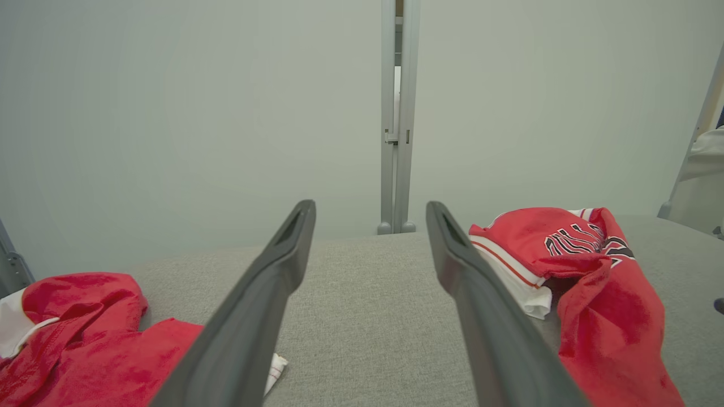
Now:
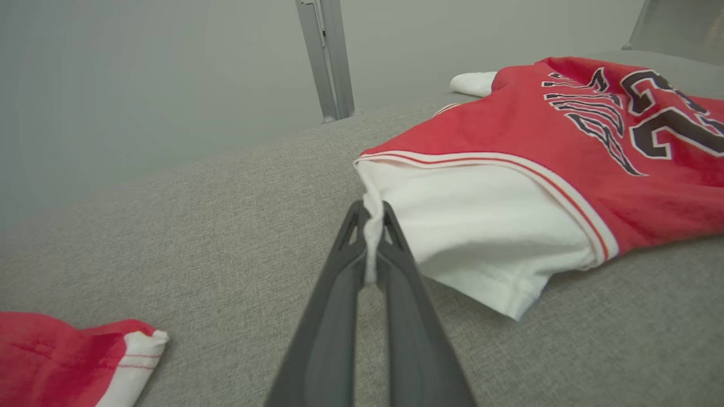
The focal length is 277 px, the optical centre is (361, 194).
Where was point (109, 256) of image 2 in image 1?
hidden
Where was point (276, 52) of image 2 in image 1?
[358, 170]
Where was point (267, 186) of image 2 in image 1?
[347, 277]
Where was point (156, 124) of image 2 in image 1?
[258, 203]
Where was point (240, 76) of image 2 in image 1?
[327, 181]
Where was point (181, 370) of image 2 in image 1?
[291, 385]
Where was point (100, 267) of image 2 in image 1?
hidden
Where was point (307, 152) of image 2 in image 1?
[376, 257]
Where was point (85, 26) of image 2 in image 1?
[239, 134]
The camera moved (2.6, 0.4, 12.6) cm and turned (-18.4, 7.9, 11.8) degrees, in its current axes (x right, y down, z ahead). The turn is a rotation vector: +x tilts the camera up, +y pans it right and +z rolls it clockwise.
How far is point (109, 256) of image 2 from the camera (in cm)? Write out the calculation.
Match in image 1: hidden, so can't triangulate
Depth ≈ 20.7 cm
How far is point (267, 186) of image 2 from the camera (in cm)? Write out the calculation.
Match in image 1: (347, 277)
Lens distortion: small
With the camera's turn undone = (347, 277) rotated by (18.4, -7.9, -11.8) degrees = (317, 192)
Disparity in x = 317 − 267 = 50 px
Pixels from centre = 317 − 361 = -44 px
Depth = (focal length × move right − pixels from centre × move ahead) ÷ disparity = (277 × 2.6 − (-44) × 12.6) ÷ 50 = (720.2 − (-554.4)) ÷ 50 = 1274.6 ÷ 50 = 25.5 cm
